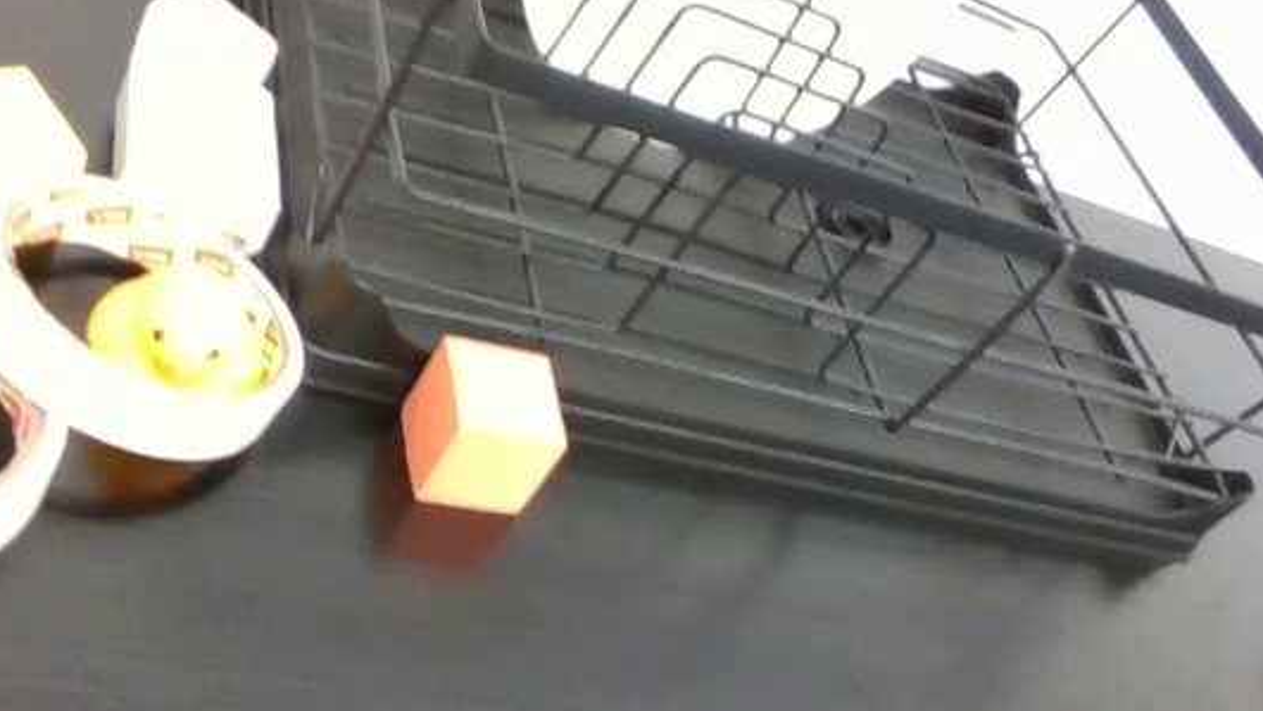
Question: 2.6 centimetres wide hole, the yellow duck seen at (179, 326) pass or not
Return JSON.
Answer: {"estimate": false}

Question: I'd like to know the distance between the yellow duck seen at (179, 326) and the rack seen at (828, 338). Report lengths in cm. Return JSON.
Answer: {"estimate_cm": 29.3}

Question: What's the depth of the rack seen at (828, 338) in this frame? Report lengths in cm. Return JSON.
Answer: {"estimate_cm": 59.2}

